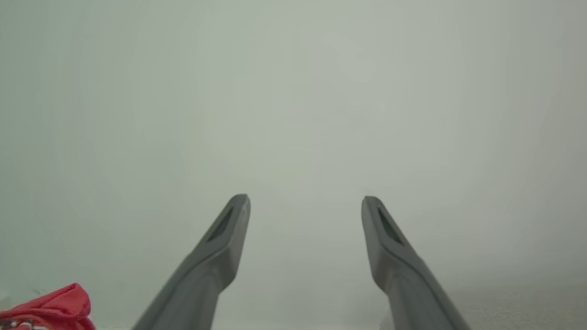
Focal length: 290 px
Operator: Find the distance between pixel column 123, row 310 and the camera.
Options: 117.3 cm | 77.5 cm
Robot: 77.5 cm
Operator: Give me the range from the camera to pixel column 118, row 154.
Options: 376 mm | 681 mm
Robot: 681 mm
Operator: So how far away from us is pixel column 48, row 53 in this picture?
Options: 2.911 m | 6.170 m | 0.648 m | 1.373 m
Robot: 0.648 m
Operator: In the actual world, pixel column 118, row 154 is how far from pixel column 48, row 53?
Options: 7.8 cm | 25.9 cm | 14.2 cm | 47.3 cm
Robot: 25.9 cm
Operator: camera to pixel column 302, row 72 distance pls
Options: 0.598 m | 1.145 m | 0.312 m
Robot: 0.598 m
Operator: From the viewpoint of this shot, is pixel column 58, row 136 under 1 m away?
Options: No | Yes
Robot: Yes
